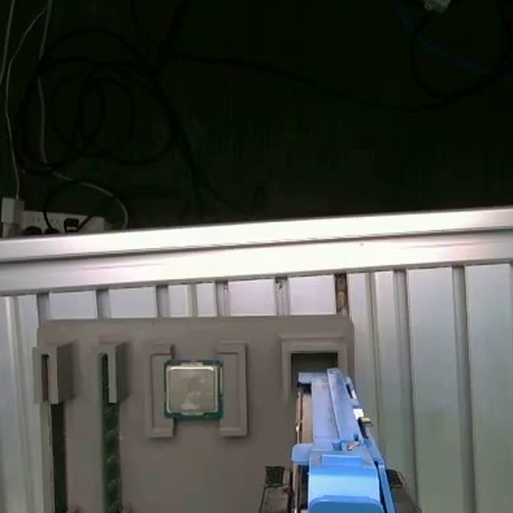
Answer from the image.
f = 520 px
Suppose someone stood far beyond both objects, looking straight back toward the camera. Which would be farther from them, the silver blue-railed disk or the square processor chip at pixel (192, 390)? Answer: the silver blue-railed disk
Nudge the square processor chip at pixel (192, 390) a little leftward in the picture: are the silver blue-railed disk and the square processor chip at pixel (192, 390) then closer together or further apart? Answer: further apart
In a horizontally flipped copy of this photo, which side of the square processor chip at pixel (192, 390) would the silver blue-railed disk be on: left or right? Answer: left
